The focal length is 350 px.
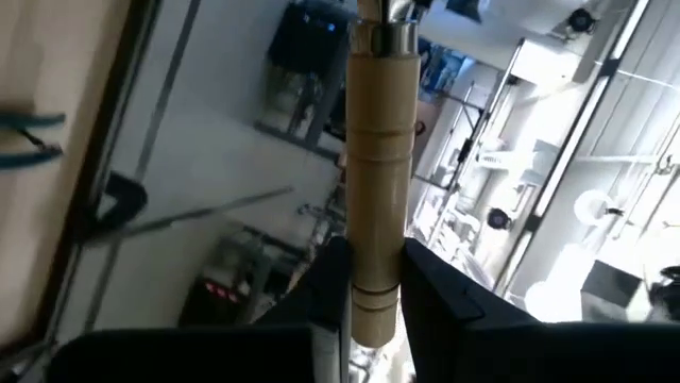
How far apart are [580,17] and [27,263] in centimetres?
384.4

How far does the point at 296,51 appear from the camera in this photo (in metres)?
2.627

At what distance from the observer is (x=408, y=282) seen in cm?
8.6

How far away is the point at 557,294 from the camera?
2764mm

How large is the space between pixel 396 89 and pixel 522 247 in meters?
3.293

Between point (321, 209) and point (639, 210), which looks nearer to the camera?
point (639, 210)

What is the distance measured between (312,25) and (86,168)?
2.514m

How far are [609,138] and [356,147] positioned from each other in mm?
3343

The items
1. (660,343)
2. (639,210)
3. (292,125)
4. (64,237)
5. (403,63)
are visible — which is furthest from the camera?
(292,125)

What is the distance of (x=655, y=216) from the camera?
2.455 meters

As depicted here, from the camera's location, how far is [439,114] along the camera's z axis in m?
3.731

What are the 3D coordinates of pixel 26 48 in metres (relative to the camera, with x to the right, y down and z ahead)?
(-0.262, -0.116, 0.278)

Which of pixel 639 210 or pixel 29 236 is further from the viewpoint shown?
pixel 639 210

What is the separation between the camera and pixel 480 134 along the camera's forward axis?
143.58 inches

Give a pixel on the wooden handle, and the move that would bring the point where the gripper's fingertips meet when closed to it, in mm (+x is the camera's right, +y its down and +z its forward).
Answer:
(378, 160), offset (-3, -26, -25)

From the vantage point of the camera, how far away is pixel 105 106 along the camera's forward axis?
0.368m

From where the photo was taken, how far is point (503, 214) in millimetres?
3510

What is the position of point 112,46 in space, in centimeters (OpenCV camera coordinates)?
(-24.2, -14.9, 35.0)
